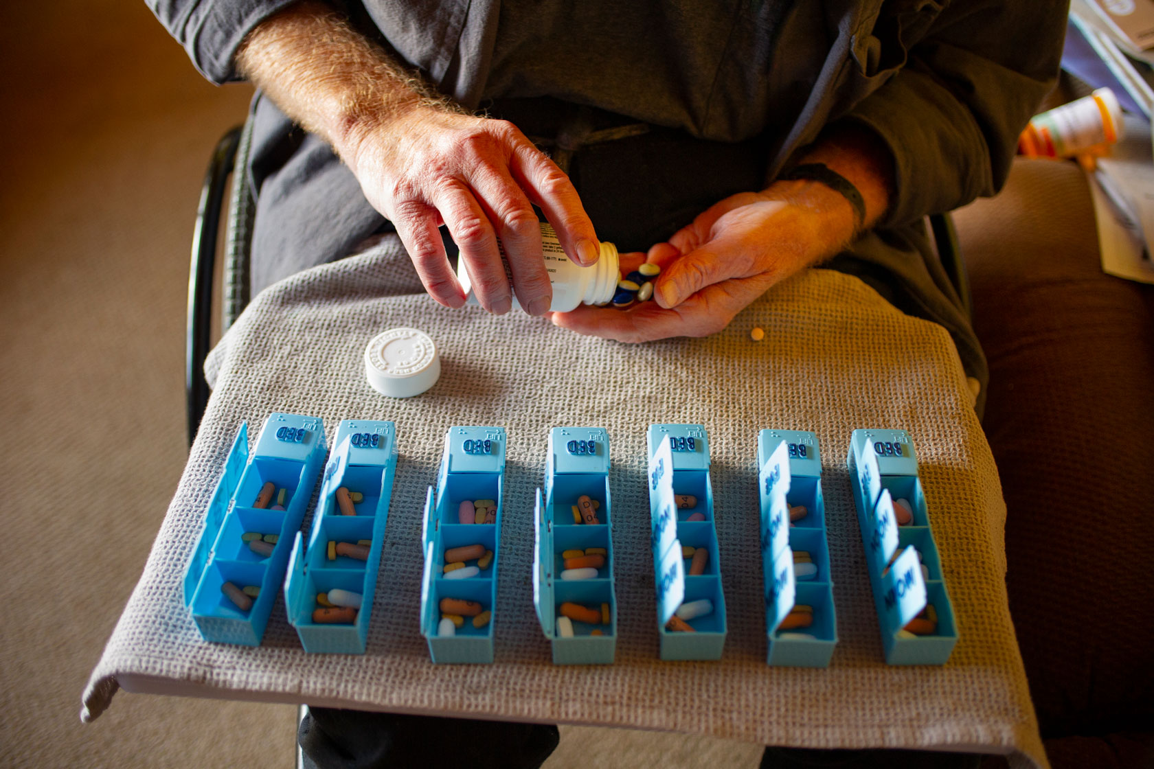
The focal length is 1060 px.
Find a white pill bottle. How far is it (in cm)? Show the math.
Pixel: (563, 274)
Opposite edges: (457, 271), (619, 276)
Apparent size = √((619 − 457)² + (276 − 271)²) = 162 px
Actual size ≈ 7.9 cm
Distance = focal length × actual size / apparent size = 1060 × 7.9 / 162 = 51.7 cm
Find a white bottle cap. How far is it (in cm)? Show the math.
Pixel: (402, 362)
Opposite edges: (365, 363), (439, 362)
Apparent size = √((439 − 365)² + (363 − 362)²) = 74 px
Actual size ≈ 3.7 cm
Distance = focal length × actual size / apparent size = 1060 × 3.7 / 74 = 53.0 cm
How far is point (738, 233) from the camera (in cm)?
54.9
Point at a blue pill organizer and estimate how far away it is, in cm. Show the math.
Pixel: (570, 534)
Opposite edges: (573, 428), (577, 663)
Apparent size = √((577 − 573)² + (663 − 428)²) = 235 px
Actual size ≈ 10.3 cm
Distance = focal length × actual size / apparent size = 1060 × 10.3 / 235 = 46.5 cm
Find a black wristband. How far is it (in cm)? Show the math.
Pixel: (832, 183)
Opposite edges: (794, 166), (865, 208)
Apparent size = √((865 − 794)² + (208 − 166)²) = 82 px
Actual size ≈ 4.6 cm
Distance = focal length × actual size / apparent size = 1060 × 4.6 / 82 = 59.5 cm
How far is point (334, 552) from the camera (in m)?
0.467
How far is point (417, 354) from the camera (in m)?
0.526
